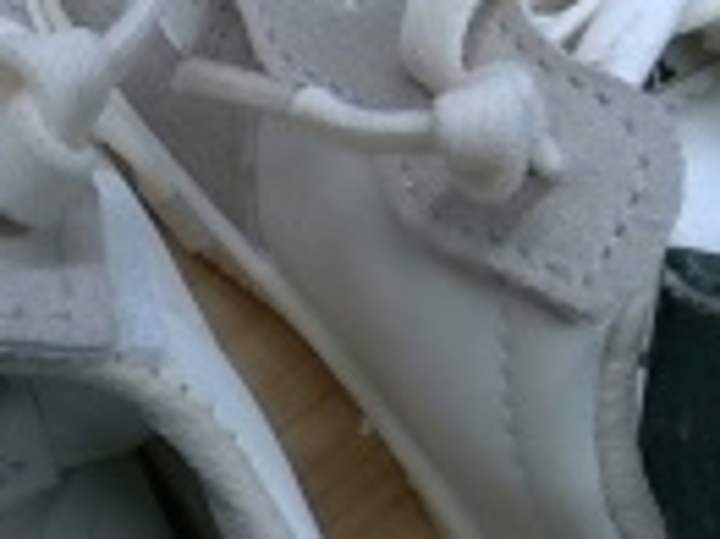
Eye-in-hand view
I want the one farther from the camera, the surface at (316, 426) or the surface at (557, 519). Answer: surface at (316, 426)
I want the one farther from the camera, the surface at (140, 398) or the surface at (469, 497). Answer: surface at (469, 497)
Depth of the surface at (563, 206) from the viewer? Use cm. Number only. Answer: 9
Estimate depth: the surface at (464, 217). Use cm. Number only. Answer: 10
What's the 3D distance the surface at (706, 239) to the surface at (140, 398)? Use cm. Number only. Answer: 6
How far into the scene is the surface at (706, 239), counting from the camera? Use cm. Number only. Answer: 11
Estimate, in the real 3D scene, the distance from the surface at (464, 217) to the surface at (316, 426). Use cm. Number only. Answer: 6
